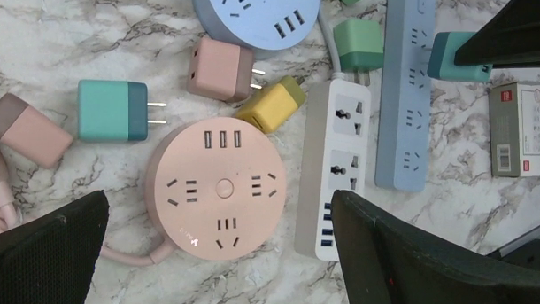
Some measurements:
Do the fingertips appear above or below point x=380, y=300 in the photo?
above
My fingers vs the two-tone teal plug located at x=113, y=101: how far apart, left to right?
left: 0.075 m
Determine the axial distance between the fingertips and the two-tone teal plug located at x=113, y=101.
0.110 m
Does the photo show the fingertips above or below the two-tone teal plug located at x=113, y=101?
below
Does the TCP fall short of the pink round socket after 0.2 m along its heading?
no
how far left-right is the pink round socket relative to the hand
left: 0.009 m
